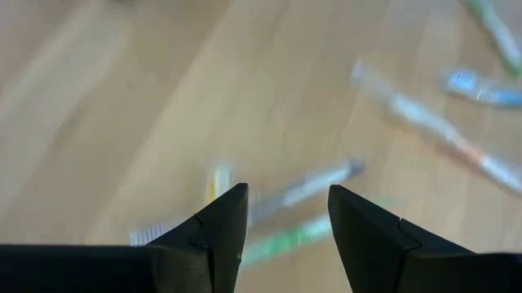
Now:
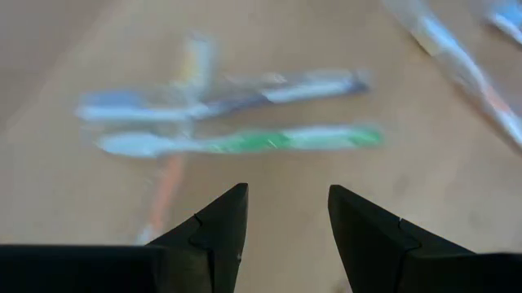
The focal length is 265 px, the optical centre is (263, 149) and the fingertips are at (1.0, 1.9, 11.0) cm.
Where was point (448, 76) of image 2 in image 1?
[428, 142]
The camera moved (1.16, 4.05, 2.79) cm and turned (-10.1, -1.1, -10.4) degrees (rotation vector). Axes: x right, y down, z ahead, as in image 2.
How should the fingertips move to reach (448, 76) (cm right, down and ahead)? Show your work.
In image 1: (428, 142)
Lens distortion: small
With the camera's turn undone = (428, 142) rotated by (10.1, 1.1, 10.4) degrees = (440, 126)
Disparity in y = 126 - 76 = 50 px
Pixels from centre = 126 - 149 = -23 px
Depth = (focal length × move down - pixels from centre × move ahead) / disparity = (265 × 4.05 - (-23) × 2.79) / 50 = (1073.25 - (-64.17)) / 50 = 1137.42 / 50 = 22.7 cm
Right of the camera ≈ 16.1 cm
Down from the camera ≈ -6.3 cm
From the fingertips = (right, down, depth) - fingertips = (16.1, -6.3, 22.7) - (1.0, 1.9, 11.0) = (15.1, -8.2, 11.7) cm
Between the fingers? no
